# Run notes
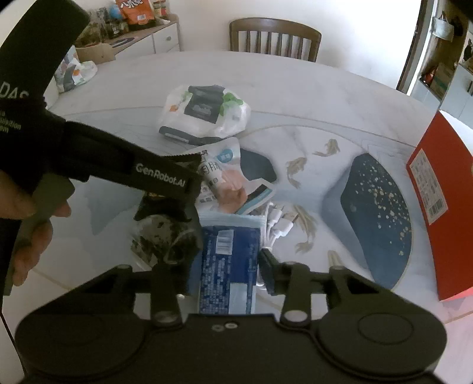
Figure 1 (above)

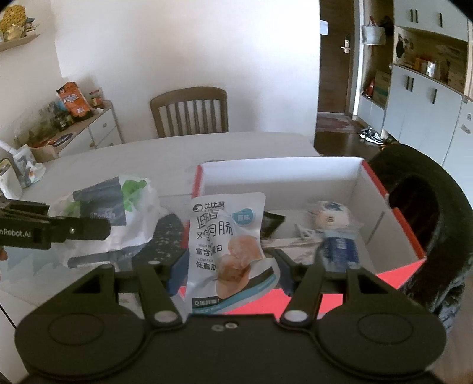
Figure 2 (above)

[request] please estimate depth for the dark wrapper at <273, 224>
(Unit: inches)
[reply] roughly 13.2 in
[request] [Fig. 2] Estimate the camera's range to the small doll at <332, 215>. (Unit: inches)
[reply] roughly 11.8 in
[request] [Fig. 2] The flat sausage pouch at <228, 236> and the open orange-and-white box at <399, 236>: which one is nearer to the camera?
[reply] the flat sausage pouch
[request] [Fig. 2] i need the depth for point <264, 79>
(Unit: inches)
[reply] roughly 43.6 in
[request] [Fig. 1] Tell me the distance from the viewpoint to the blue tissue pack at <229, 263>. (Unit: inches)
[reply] roughly 5.5 in
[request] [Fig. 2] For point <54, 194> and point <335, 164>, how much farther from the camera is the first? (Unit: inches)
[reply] roughly 7.1 in
